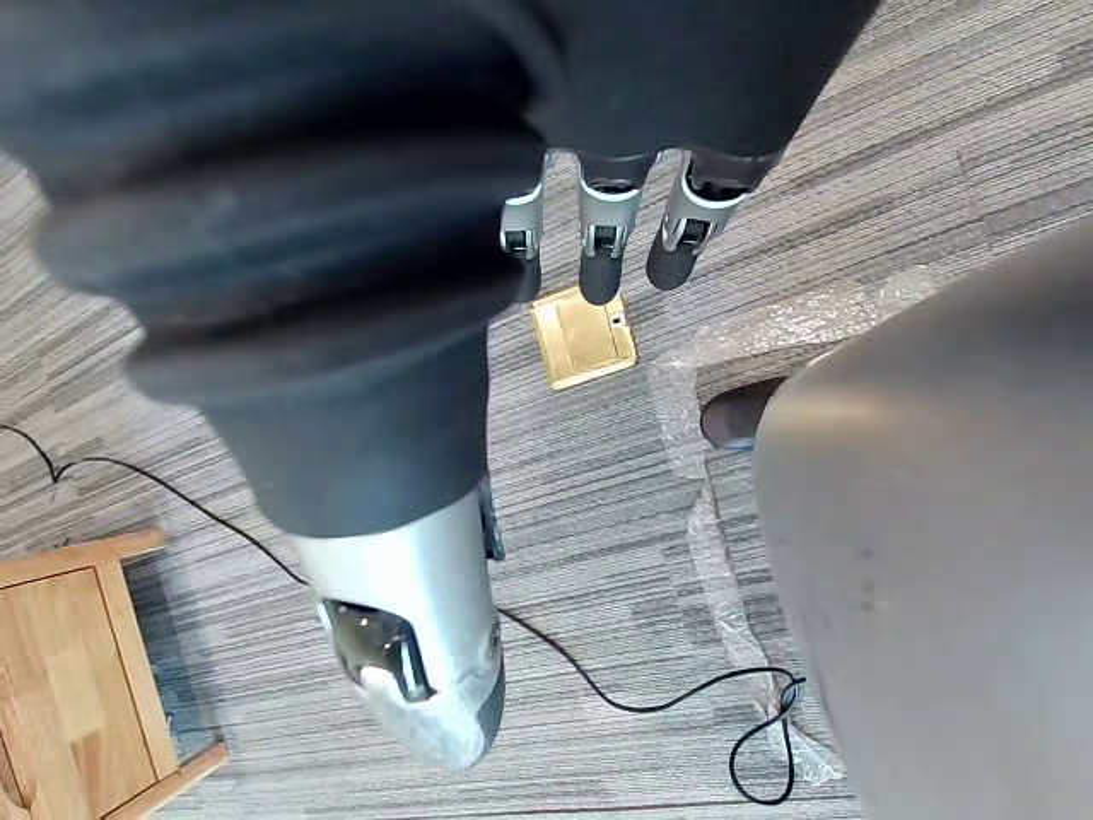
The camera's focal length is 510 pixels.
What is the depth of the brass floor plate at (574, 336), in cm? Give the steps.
Actual span ≈ 10.9 cm
Edge pixels: (540, 347), (625, 321)
Span in pixels = √((625 - 540)² + (347 - 321)²) = 89 px
Distance = focal length · actual span / span in pixels = 510 · 10.9 / 89 = 62.5 cm
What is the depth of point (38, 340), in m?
1.019
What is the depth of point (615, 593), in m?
0.649
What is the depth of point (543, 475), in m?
0.669
